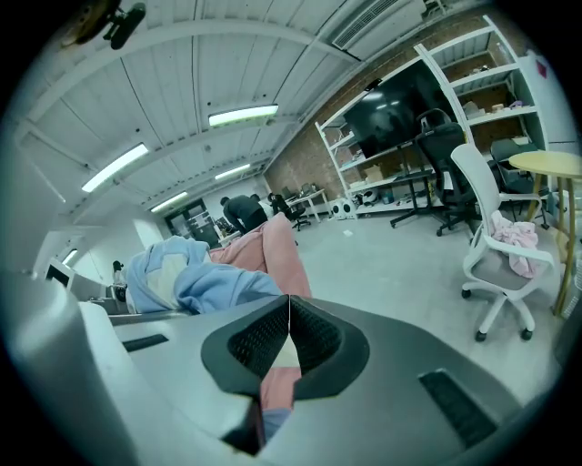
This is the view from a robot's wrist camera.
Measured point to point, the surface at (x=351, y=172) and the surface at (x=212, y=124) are two hundred sixty-nine centimetres apart.
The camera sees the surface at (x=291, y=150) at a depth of three hundred eighty-eight centimetres.
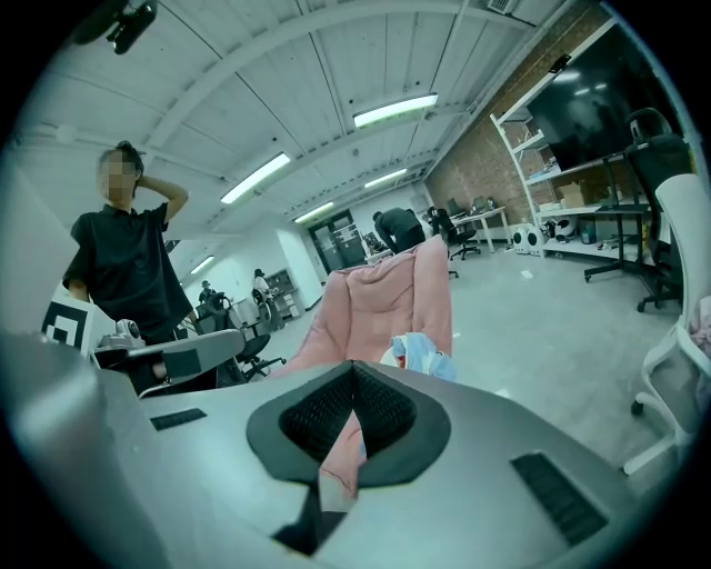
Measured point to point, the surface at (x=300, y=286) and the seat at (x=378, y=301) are three hundred seventy-five centimetres apart.
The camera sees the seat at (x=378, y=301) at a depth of seventy centimetres.
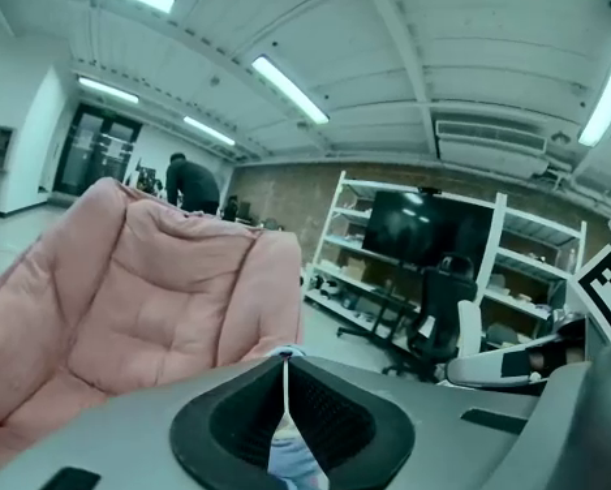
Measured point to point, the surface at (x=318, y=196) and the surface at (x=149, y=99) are three hundred eighty centimetres apart.
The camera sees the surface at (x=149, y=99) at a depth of two hundred sixty centimetres.
